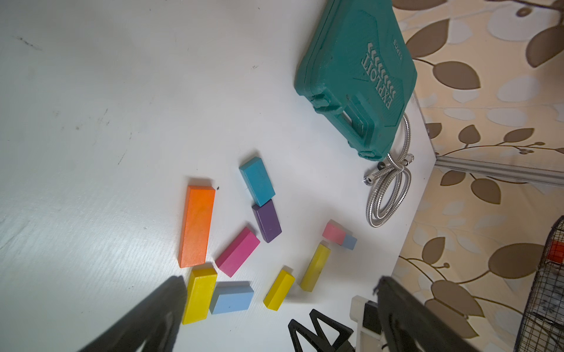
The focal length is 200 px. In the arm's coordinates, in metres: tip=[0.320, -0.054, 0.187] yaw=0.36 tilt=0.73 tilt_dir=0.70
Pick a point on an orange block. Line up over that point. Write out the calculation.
Orange block: pixel (200, 196)
Going straight down, the gripper lands at: (186, 195)
Gap right in the picture ≈ 0.014 m
Gap up in the picture ≈ -0.003 m
Picture right, in the arm's axes = (cos(yaw), sin(yaw)) = (cos(0.36), sin(0.36)) = (0.936, 0.352)
Picture up, in the arm's axes = (-sin(yaw), cos(yaw)) = (-0.352, 0.936)
Move = gap right × picture right + gap up × picture up = 0.014 × (0.936, 0.352) + (-0.003) × (-0.352, 0.936) = (0.014, 0.002) m
Goal = tip + move = (0.320, -0.054) + (0.014, 0.002) = (0.334, -0.052) m
Distance to move = √(0.014² + 0.002²) = 0.014 m
Lined up already (within 0.02 m)? 0.014 < 0.02, so yes
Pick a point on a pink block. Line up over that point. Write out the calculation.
Pink block: pixel (241, 247)
Going straight down, the gripper lands at: (186, 195)
Gap right in the picture ≈ 0.062 m
Gap up in the picture ≈ -0.084 m
Picture right, in the arm's axes = (cos(yaw), sin(yaw)) = (cos(0.36), sin(0.36)) = (0.936, 0.352)
Picture up, in the arm's axes = (-sin(yaw), cos(yaw)) = (-0.352, 0.936)
Move = gap right × picture right + gap up × picture up = 0.062 × (0.936, 0.352) + (-0.084) × (-0.352, 0.936) = (0.088, -0.057) m
Goal = tip + move = (0.320, -0.054) + (0.088, -0.057) = (0.408, -0.111) m
Distance to move = √(0.088² + (-0.057)²) = 0.105 m
Lined up already (within 0.02 m)? 0.105 ≥ 0.02, so no
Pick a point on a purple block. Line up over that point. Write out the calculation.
Purple block: pixel (265, 213)
Going straight down, the gripper lands at: (186, 195)
Gap right in the picture ≈ 0.102 m
Gap up in the picture ≈ -0.048 m
Picture right, in the arm's axes = (cos(yaw), sin(yaw)) = (cos(0.36), sin(0.36)) = (0.936, 0.352)
Picture up, in the arm's axes = (-sin(yaw), cos(yaw)) = (-0.352, 0.936)
Move = gap right × picture right + gap up × picture up = 0.102 × (0.936, 0.352) + (-0.048) × (-0.352, 0.936) = (0.112, -0.009) m
Goal = tip + move = (0.320, -0.054) + (0.112, -0.009) = (0.432, -0.063) m
Distance to move = √(0.112² + (-0.009)²) = 0.112 m
Lined up already (within 0.02 m)? 0.112 ≥ 0.02, so no
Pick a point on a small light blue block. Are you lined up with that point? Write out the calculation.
Small light blue block: pixel (253, 171)
Going straight down, the gripper lands at: (186, 195)
Gap right in the picture ≈ 0.082 m
Gap up in the picture ≈ 0.014 m
Picture right, in the arm's axes = (cos(yaw), sin(yaw)) = (cos(0.36), sin(0.36)) = (0.936, 0.352)
Picture up, in the arm's axes = (-sin(yaw), cos(yaw)) = (-0.352, 0.936)
Move = gap right × picture right + gap up × picture up = 0.082 × (0.936, 0.352) + 0.014 × (-0.352, 0.936) = (0.072, 0.042) m
Goal = tip + move = (0.320, -0.054) + (0.072, 0.042) = (0.392, -0.012) m
Distance to move = √(0.072² + 0.042²) = 0.083 m
Lined up (within 0.02 m)? 0.083 ≥ 0.02, so no
